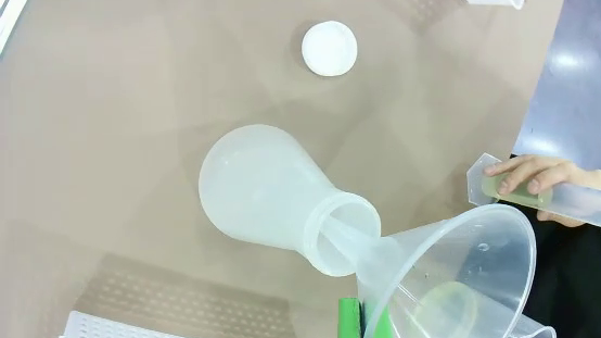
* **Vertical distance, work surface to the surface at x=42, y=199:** 0 mm
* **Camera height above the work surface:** 342 mm
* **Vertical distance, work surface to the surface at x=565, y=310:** 153 mm
